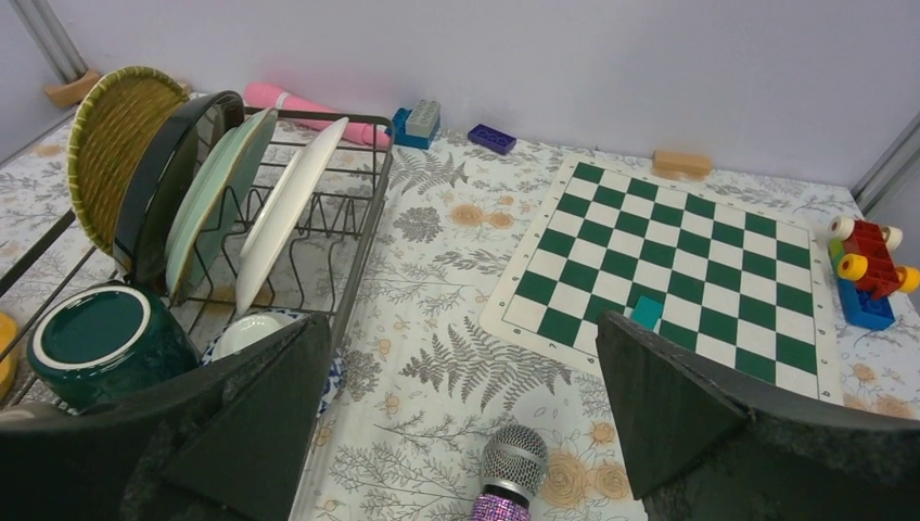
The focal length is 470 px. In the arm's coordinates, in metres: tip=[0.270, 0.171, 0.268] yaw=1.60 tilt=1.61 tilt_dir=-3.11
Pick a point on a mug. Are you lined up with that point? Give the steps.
Mug: pixel (98, 337)
Where the gripper would land, going straight down: below the picture
Gap right in the picture ≈ -0.248 m
Gap up in the picture ≈ 0.091 m
Picture right, in the arm's axes = (cos(yaw), sin(yaw)) = (cos(1.60), sin(1.60)) = (-0.029, 1.000)
Picture up, in the arm's axes = (-sin(yaw), cos(yaw)) = (-1.000, -0.029)
Move = gap right × picture right + gap up × picture up = -0.248 × (-0.029, 1.000) + 0.091 × (-1.000, -0.029) = (-0.084, -0.251) m
Target = tip + move = (0.270, 0.171) + (-0.084, -0.251) = (0.186, -0.080) m
Distance to move = √((-0.084)² + (-0.251)²) = 0.265 m
Lined up (within 0.02 m)? 0.265 ≥ 0.02, so no
